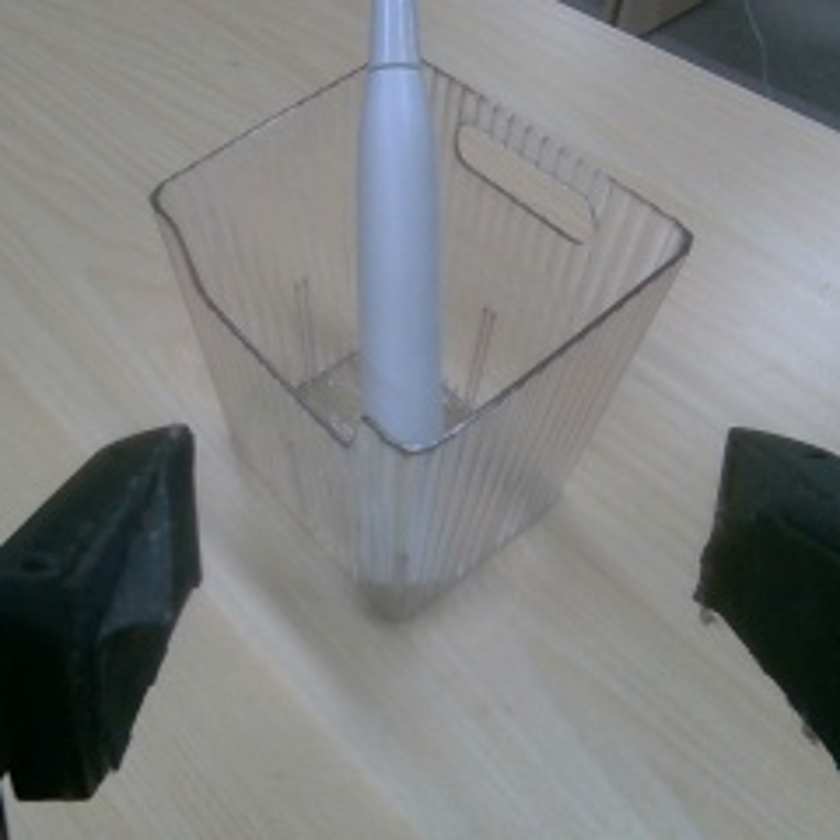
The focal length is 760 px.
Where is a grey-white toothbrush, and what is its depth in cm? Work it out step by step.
Pixel: (404, 229)
Opposite edges: (360, 226), (440, 224)
Size in the image = sqrt((440 - 360)**2 + (226 - 224)**2) = 80 px
Real size ~ 2.3 cm
Distance = focal length * real size / size in the image = 760 * 2.3 / 80 = 21.8 cm
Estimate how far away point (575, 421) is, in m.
0.210
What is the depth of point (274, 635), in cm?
23.8
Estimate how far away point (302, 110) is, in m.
0.215
